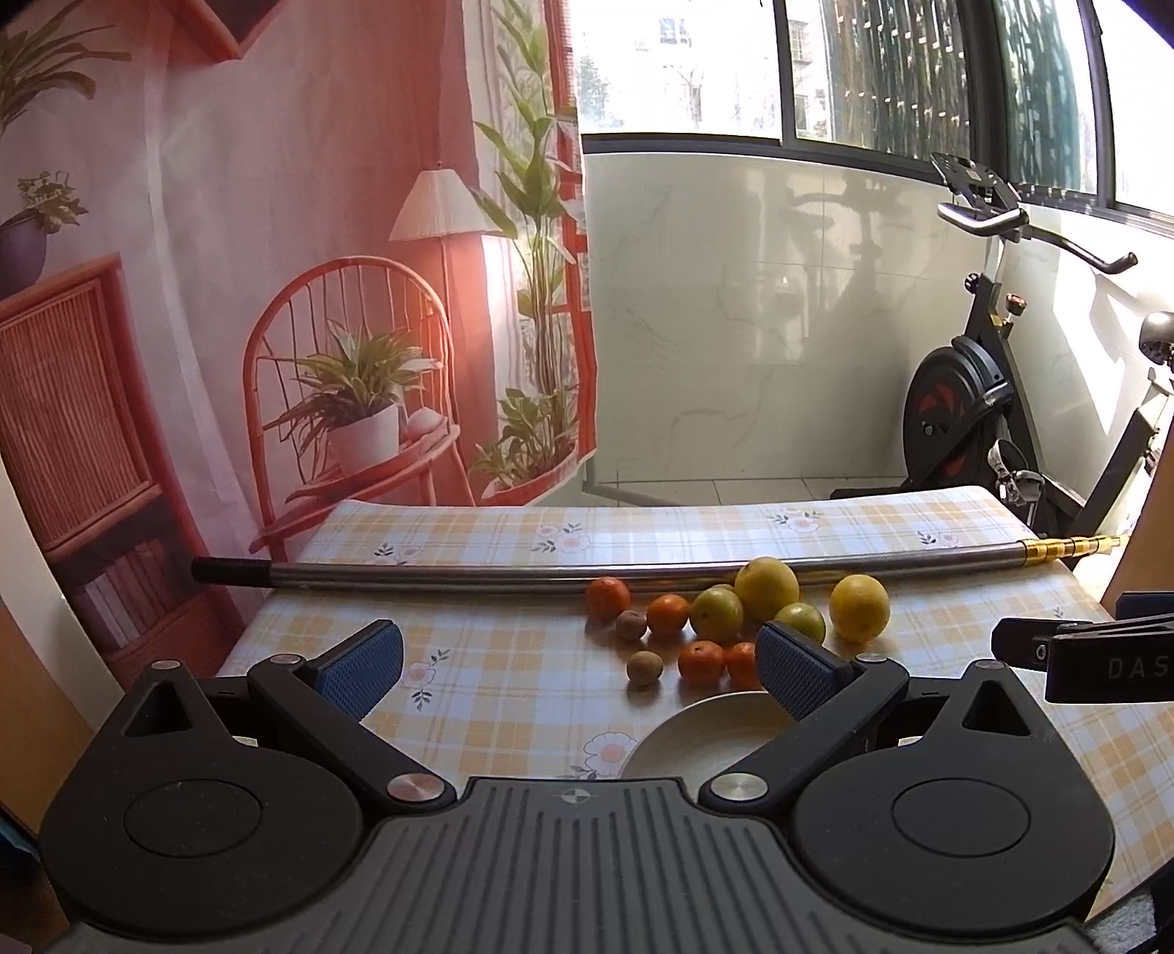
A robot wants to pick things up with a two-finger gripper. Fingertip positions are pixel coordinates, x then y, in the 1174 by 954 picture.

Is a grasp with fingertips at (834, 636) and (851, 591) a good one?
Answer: Yes

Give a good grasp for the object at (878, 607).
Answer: [[814, 609], [897, 618]]

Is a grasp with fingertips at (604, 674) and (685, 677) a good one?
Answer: No

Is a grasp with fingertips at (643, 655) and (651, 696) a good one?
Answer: Yes

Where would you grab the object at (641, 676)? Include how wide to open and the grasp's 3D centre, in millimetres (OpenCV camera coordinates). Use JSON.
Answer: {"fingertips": [[639, 705], [648, 648]], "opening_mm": 62, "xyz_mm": [53, 139, 412]}

